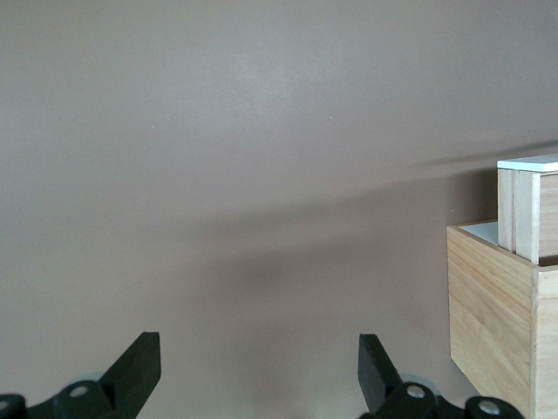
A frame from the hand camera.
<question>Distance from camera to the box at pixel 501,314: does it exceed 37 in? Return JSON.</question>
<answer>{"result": false}</answer>
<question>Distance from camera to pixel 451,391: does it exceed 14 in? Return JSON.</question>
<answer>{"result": true}</answer>
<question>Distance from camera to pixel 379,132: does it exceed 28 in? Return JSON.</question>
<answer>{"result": false}</answer>
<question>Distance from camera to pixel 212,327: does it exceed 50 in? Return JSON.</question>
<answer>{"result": false}</answer>
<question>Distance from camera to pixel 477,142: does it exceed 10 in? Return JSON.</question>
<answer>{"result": true}</answer>
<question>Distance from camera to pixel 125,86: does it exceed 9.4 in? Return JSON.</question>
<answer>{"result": true}</answer>
